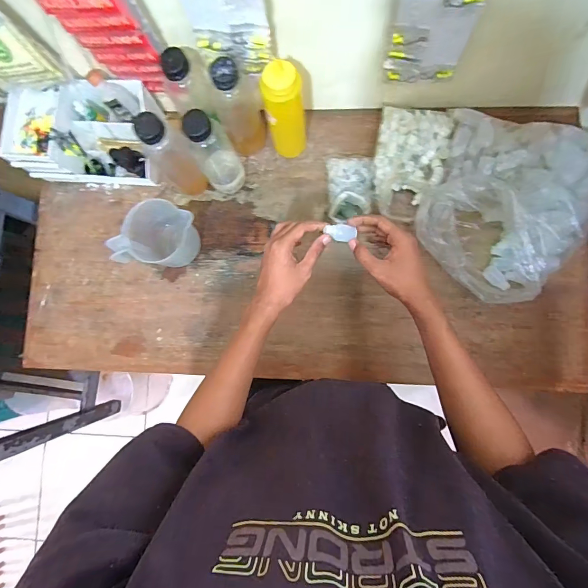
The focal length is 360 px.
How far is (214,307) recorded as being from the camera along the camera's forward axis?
2.094 feet

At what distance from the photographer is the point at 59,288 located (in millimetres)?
669

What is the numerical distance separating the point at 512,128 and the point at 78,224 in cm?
77.1

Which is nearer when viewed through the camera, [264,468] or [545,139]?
[264,468]

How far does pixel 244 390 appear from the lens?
1.453 feet

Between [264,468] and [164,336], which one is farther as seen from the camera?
[164,336]

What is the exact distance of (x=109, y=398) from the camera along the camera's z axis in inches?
45.50

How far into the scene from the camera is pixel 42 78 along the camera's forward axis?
549 millimetres

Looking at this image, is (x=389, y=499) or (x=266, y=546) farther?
(x=389, y=499)

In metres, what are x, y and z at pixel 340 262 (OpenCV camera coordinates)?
(0.081, -0.054, 0.629)

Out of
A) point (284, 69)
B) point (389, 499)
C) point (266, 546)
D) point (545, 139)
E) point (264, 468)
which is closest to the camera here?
point (266, 546)

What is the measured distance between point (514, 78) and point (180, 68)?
54.4 cm

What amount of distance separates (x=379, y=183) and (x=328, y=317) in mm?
246

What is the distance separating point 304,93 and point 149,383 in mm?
1155

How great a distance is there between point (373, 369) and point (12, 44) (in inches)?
28.08

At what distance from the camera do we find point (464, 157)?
0.622 m

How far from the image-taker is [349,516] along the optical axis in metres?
0.249

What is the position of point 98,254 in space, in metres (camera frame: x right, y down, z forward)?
(-0.372, -0.075, 0.689)

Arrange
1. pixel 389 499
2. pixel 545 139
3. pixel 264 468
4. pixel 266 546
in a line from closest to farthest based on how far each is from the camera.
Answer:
pixel 266 546, pixel 389 499, pixel 264 468, pixel 545 139

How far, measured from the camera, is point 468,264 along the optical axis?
603 millimetres

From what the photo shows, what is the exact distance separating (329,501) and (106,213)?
2.097ft

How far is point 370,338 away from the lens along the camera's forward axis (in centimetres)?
63.1

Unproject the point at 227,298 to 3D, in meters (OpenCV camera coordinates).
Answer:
(-0.117, 0.009, 0.642)
